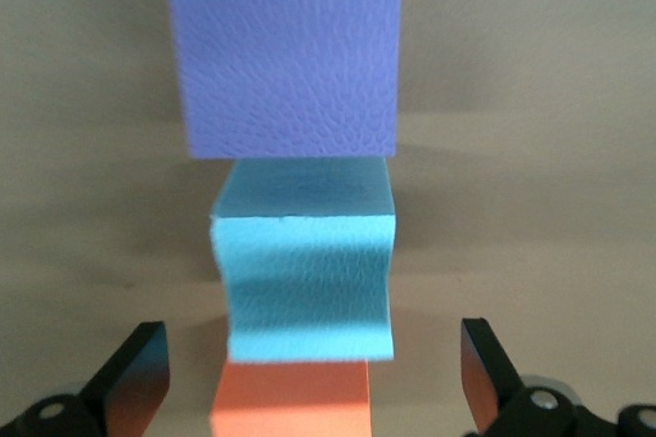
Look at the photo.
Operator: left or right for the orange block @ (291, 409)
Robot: left
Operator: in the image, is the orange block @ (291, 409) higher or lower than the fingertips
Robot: lower
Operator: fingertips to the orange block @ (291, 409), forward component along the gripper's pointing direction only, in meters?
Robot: 0.025
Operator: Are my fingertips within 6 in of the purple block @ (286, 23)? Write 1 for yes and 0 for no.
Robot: 1
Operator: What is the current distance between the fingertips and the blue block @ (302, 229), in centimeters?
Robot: 4.2
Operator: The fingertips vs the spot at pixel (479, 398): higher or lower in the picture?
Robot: higher
